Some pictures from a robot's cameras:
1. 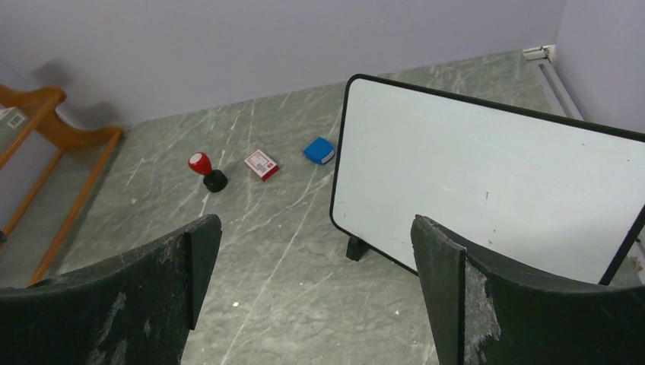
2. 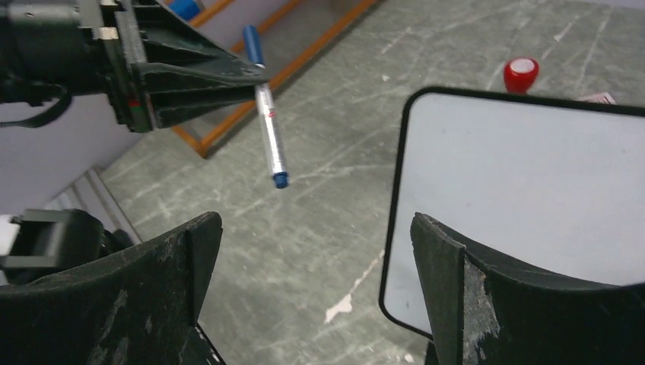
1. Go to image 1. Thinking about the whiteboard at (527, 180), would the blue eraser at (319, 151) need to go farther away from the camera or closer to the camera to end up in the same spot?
Closer
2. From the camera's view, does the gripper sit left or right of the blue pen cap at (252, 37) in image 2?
Right
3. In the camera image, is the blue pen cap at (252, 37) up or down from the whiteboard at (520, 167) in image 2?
Up
